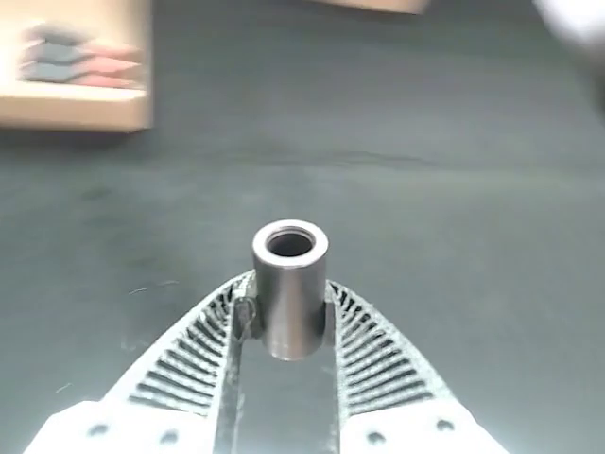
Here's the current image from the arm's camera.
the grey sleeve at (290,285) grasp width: 0.7 in
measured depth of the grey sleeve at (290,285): 4.3 in
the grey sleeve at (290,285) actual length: 1.6 in
